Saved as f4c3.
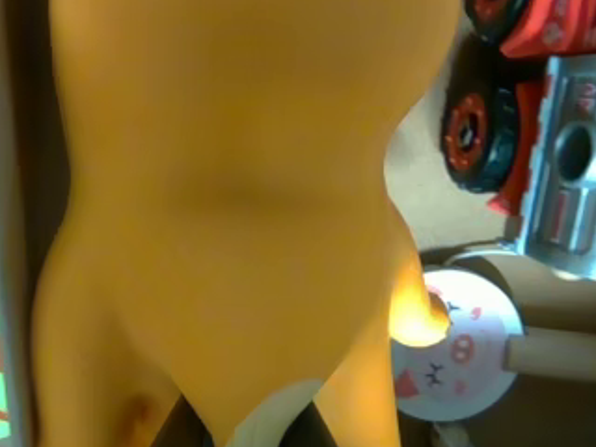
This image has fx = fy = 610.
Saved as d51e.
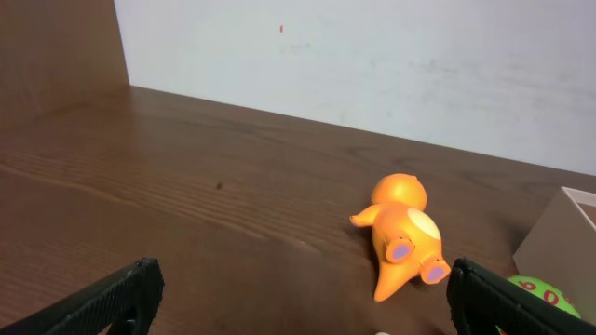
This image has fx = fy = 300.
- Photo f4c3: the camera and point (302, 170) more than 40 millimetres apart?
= Yes.
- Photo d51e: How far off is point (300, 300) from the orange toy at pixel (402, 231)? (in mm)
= 113
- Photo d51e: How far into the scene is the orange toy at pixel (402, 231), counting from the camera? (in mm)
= 272
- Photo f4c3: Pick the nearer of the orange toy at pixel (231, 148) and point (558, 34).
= orange toy at pixel (231, 148)
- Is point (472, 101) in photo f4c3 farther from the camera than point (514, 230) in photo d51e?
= No.
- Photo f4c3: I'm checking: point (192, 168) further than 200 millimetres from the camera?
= No.
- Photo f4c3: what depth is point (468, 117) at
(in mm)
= 168
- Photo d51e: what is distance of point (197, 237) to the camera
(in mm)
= 332
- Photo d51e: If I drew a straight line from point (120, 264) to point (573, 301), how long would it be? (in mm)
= 403
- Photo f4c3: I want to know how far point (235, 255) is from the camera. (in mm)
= 77
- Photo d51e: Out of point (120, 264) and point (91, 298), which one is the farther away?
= point (120, 264)
